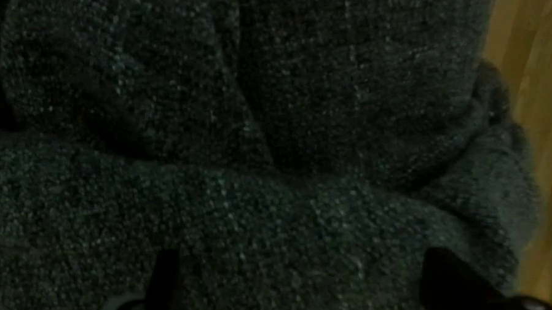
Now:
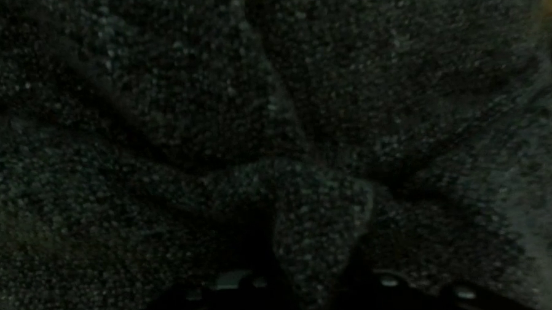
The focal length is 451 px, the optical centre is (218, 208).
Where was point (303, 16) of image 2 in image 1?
[287, 73]
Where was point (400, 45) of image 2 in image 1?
[361, 97]
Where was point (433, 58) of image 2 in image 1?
[387, 106]
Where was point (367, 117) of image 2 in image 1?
[334, 150]
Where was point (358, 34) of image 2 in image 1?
[328, 88]
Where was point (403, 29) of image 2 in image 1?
[364, 85]
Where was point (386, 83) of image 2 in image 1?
[350, 125]
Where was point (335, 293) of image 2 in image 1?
moved
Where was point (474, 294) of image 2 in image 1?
on the gripper
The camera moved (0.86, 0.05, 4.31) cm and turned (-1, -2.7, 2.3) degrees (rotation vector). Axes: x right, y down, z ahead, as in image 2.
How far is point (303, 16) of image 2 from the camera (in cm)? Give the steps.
Same point in image 1: (287, 73)
Lens distortion: small
Corrected for the turn = (287, 73) rotated by (1, 2.7, -2.3) degrees = (304, 60)
Disparity in y = 60 - 16 = 44 px
Pixels from centre = 60 - 208 = -148 px
Depth = (focal length · move down - pixels from centre · move ahead) / disparity = (451 · 0.05 - (-148) · 4.31) / 44 = (22.55 - (-637.88)) / 44 = 660.43 / 44 = 15.0 cm
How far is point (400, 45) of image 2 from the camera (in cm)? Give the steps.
Same point in image 1: (361, 97)
Lens distortion: small
Corrected for the turn = (361, 97) rotated by (1, 2.7, -2.3) degrees = (381, 81)
Disparity in y = 81 - 45 = 36 px
Pixels from centre = 81 - 208 = -127 px
Depth = (focal length · move down - pixels from centre · move ahead) / disparity = (451 · 0.05 - (-127) · 4.31) / 36 = (22.55 - (-547.37)) / 36 = 569.92 / 36 = 15.8 cm
